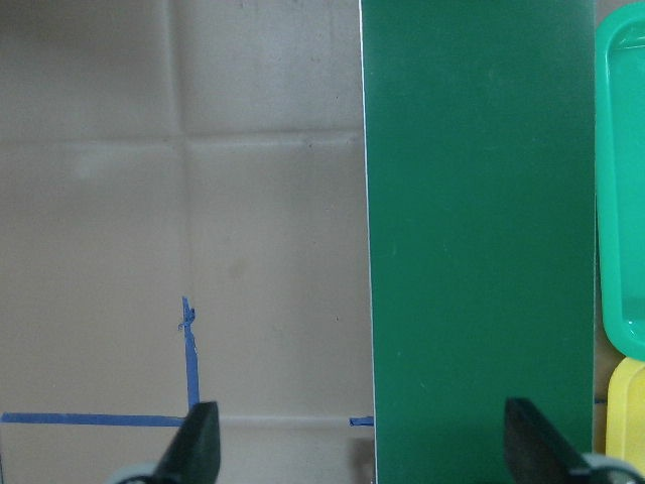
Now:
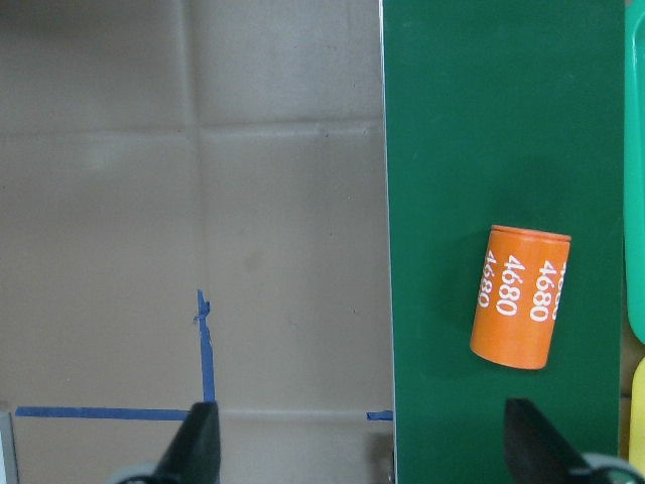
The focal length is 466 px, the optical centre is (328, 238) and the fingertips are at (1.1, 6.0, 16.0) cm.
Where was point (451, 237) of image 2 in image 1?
[427, 248]
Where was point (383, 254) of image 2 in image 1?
[364, 263]
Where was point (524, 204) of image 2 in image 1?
[498, 217]
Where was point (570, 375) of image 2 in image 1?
[546, 380]
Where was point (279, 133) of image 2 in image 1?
[263, 143]
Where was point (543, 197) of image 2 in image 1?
[517, 211]
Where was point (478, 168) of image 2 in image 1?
[453, 183]
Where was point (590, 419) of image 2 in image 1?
[566, 423]
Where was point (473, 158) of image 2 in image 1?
[449, 173]
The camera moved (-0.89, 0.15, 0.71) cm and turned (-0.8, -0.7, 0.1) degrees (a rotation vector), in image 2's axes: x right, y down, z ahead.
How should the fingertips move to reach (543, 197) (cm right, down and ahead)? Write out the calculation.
Match in image 1: (517, 211)
Lens distortion: small
With the camera's turn undone = (517, 211) rotated by (0.8, 0.7, -0.1) degrees = (524, 204)
Disparity in x = 524 - 543 = -19 px
Pixels from centre = 524 - 328 = 196 px
Depth = (focal length * move right - pixels from centre * move ahead) / disparity = (466 * (-0.89) - 196 * 0.71) / (-19) = (-414.74 - 139.16) / (-19) = -553.9 / (-19) = 29.2 cm
Right of the camera = (x - centre x) * depth / focal length = (543 - 328) * 29.2 / 466 = 13.5 cm
Down from the camera = (y - centre y) * depth / focal length = (197 - 238) * 29.2 / 466 = -2.6 cm
Offset = (right, down, depth) - fingertips = (13.5, -2.6, 29.2) - (1.1, 6.0, 16.0) = (12.4, -8.6, 13.2) cm
If I closed now, would that point be between the fingertips? no
